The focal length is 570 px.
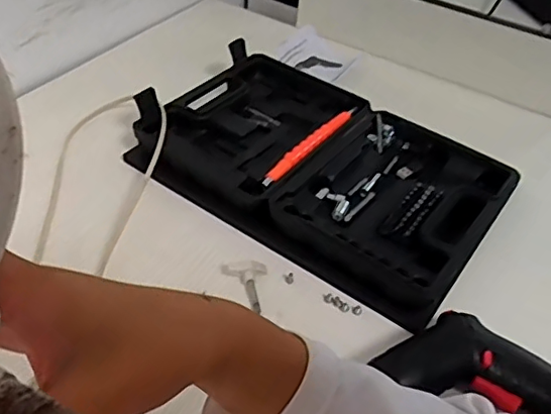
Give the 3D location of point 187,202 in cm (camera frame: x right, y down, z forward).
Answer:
(-8.6, -0.4, 55.3)

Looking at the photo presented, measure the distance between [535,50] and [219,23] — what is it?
44.3 cm

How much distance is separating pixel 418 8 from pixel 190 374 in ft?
2.06

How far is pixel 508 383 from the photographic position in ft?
1.35

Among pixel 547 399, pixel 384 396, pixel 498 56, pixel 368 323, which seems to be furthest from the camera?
pixel 498 56

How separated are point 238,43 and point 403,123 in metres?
0.22

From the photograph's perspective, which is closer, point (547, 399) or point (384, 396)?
point (384, 396)

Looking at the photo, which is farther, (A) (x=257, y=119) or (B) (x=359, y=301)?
(A) (x=257, y=119)

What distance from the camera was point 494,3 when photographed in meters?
0.96

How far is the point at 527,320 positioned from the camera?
32.28 inches

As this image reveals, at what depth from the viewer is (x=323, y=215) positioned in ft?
1.70

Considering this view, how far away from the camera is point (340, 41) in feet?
2.69

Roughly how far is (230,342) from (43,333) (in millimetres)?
74

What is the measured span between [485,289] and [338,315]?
1.411 ft

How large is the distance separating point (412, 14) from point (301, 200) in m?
0.35

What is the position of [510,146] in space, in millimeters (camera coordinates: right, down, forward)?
(316, -81, 769)

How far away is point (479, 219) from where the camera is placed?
0.51 m

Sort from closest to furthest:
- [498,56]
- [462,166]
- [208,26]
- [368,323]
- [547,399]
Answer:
1. [547,399]
2. [368,323]
3. [462,166]
4. [498,56]
5. [208,26]

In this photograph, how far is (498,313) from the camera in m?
0.83

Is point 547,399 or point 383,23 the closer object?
point 547,399

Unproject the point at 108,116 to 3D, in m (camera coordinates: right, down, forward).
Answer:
(-0.190, -0.103, 0.651)

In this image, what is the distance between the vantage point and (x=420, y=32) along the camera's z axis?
736mm

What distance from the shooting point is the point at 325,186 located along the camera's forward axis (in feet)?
1.79
